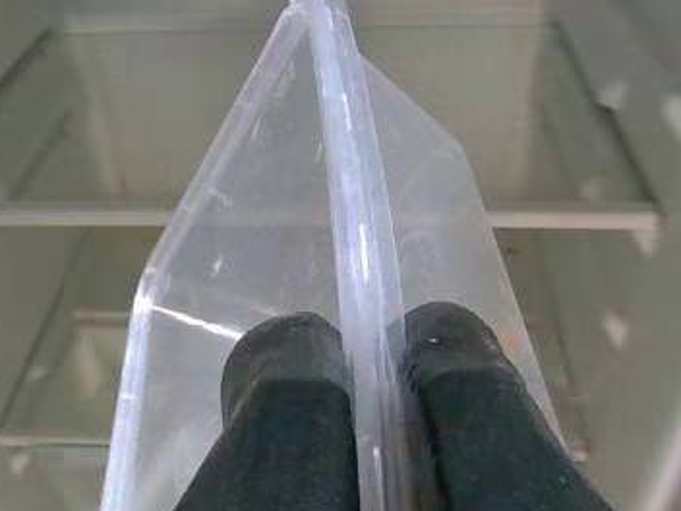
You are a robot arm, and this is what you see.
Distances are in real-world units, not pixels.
Please determine how far apart pixel (337, 215) and pixel (594, 6) are. Reply in plain English. -> Close to 42.1 cm.
How far back from the lens is pixel (623, 165)? Reply in plain English. -> Pixel (623, 165) sits about 41.5 cm away.
From pixel (585, 190), how far is pixel (343, 304)? Reply in plain English. -> I get 41.2 cm.
What distance separates pixel (343, 304) from the camera? Reply in plain English. -> Roughly 9.3 cm.
